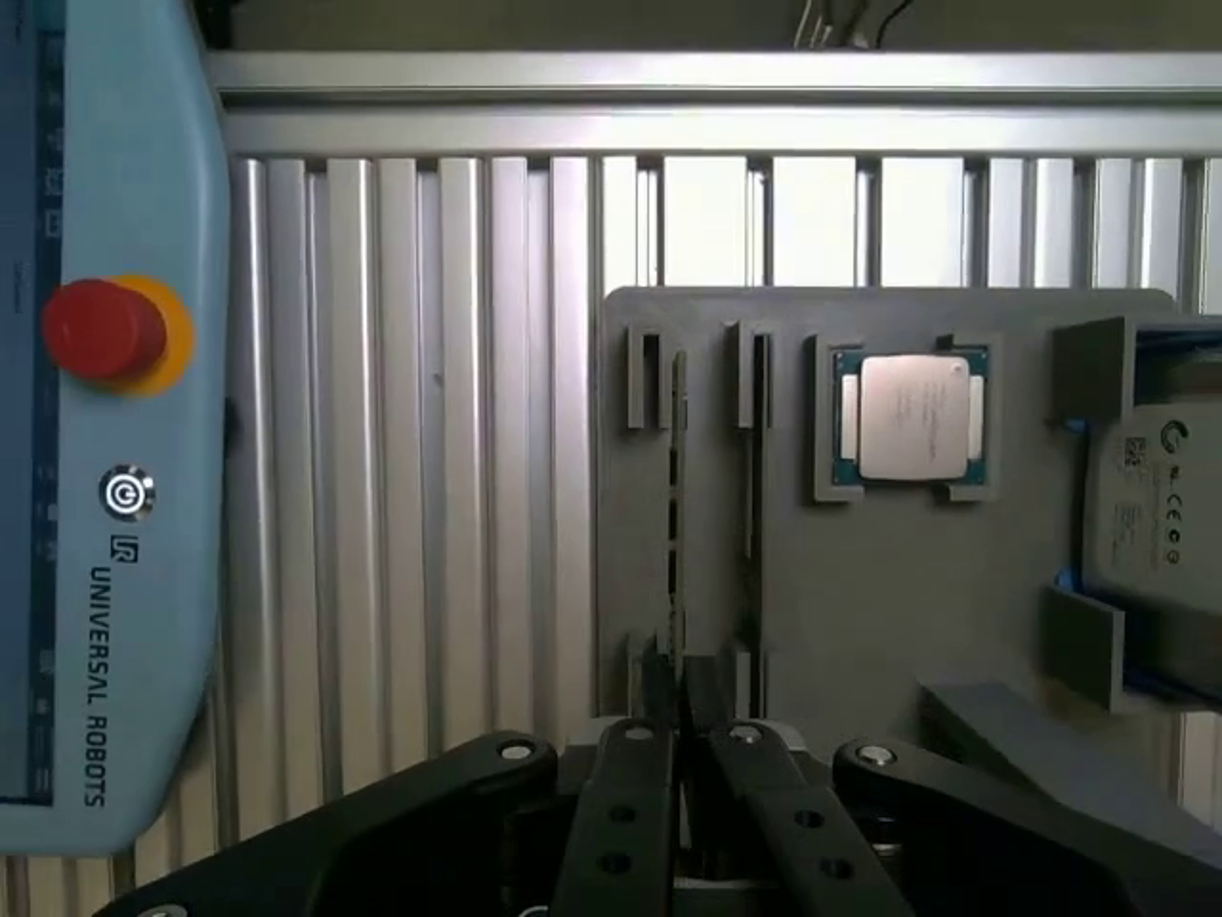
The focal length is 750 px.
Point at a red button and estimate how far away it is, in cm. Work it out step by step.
Location: (104, 333)
Edges: (104, 281), (104, 379)
Size in the image = 379 − 281 = 98 px
Physical size ≈ 2.8 cm
Distance from the camera = focal length × physical size ÷ size in the image = 750 × 2.8 ÷ 98 = 21.4 cm
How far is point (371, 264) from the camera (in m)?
0.28
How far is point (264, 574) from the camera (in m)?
0.28
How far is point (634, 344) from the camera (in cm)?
25.8
